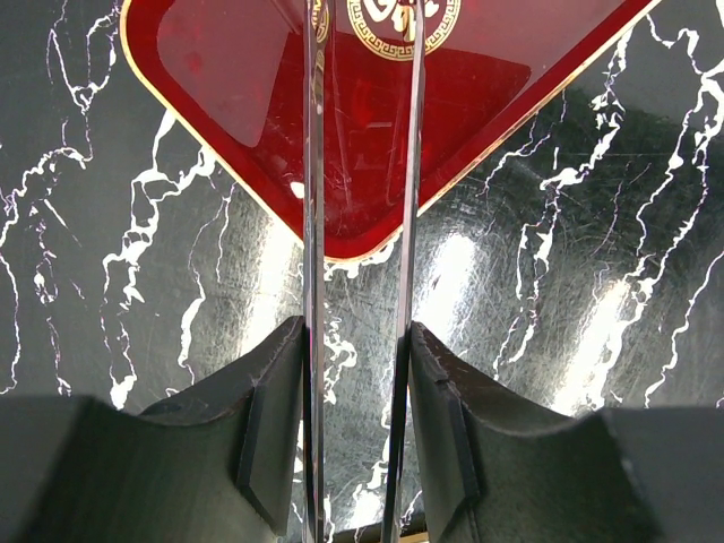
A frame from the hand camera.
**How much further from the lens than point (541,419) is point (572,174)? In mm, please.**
167 millimeters.

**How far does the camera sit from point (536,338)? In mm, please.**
263 millimeters.

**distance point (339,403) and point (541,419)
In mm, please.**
223 millimeters.

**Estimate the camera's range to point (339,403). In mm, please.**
280 millimeters.

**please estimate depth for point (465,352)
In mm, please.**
267 millimeters.

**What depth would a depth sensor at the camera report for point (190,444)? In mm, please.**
50 millimeters.

